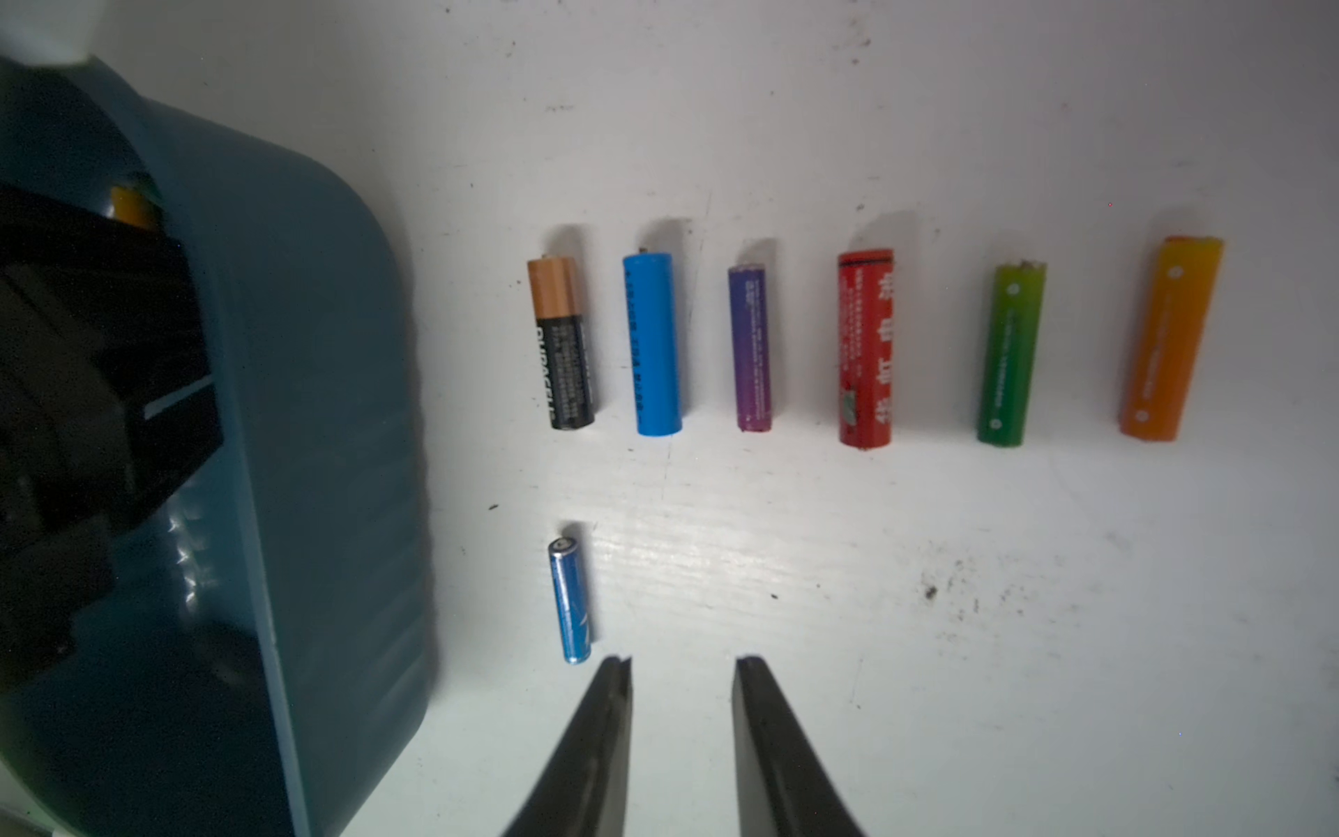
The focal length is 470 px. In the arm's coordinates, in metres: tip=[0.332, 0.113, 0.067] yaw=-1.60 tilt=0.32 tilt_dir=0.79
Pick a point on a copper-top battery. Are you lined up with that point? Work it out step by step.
Copper-top battery: pixel (555, 294)
Where the gripper would land: (717, 535)
Gap right in the picture: about -0.048 m
Gap up in the picture: about 0.071 m
Picture right, in the arm's axes = (cos(yaw), sin(yaw)) = (cos(-1.60), sin(-1.60)) = (-0.029, -1.000)
Picture up, in the arm's axes = (-sin(yaw), cos(yaw)) = (1.000, -0.029)
Move = gap right * picture right + gap up * picture up = -0.048 * (-0.029, -1.000) + 0.071 * (1.000, -0.029) = (0.072, 0.046) m
Target = tip + move = (0.332, 0.113) + (0.072, 0.046) = (0.404, 0.159) m
Distance to move = sqrt(0.072^2 + 0.046^2) = 0.085 m
Lined up (within 0.02 m)? 0.085 >= 0.02, so no
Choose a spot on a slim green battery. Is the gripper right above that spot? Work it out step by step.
Slim green battery: pixel (1020, 280)
Where the gripper would land: (717, 535)
Gap right in the picture: about 0.071 m
Gap up in the picture: about 0.075 m
Picture right, in the arm's axes = (cos(yaw), sin(yaw)) = (cos(-1.60), sin(-1.60)) = (-0.029, -1.000)
Picture up, in the arm's axes = (-sin(yaw), cos(yaw)) = (1.000, -0.029)
Move = gap right * picture right + gap up * picture up = 0.071 * (-0.029, -1.000) + 0.075 * (1.000, -0.029) = (0.073, -0.073) m
Target = tip + move = (0.332, 0.113) + (0.073, -0.073) = (0.405, 0.040) m
Distance to move = sqrt(0.073^2 + (-0.073)^2) = 0.103 m
Lined up (within 0.02 m)? 0.103 >= 0.02, so no
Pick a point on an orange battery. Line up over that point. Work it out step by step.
Orange battery: pixel (1188, 257)
Where the gripper would land: (717, 535)
Gap right in the picture: about 0.103 m
Gap up in the picture: about 0.080 m
Picture right, in the arm's axes = (cos(yaw), sin(yaw)) = (cos(-1.60), sin(-1.60)) = (-0.029, -1.000)
Picture up, in the arm's axes = (-sin(yaw), cos(yaw)) = (1.000, -0.029)
Move = gap right * picture right + gap up * picture up = 0.103 * (-0.029, -1.000) + 0.080 * (1.000, -0.029) = (0.077, -0.105) m
Target = tip + move = (0.332, 0.113) + (0.077, -0.105) = (0.409, 0.008) m
Distance to move = sqrt(0.077^2 + (-0.105)^2) = 0.130 m
Lined up before moving (within 0.02 m)? 0.130 >= 0.02, so no
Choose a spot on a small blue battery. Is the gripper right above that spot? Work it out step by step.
Small blue battery: pixel (648, 268)
Where the gripper would land: (717, 535)
Gap right in the picture: about -0.019 m
Gap up in the picture: about 0.077 m
Picture right, in the arm's axes = (cos(yaw), sin(yaw)) = (cos(-1.60), sin(-1.60)) = (-0.029, -1.000)
Picture up, in the arm's axes = (-sin(yaw), cos(yaw)) = (1.000, -0.029)
Move = gap right * picture right + gap up * picture up = -0.019 * (-0.029, -1.000) + 0.077 * (1.000, -0.029) = (0.078, 0.017) m
Target = tip + move = (0.332, 0.113) + (0.078, 0.017) = (0.410, 0.130) m
Distance to move = sqrt(0.078^2 + 0.017^2) = 0.080 m
Lined up (within 0.02 m)? 0.080 >= 0.02, so no
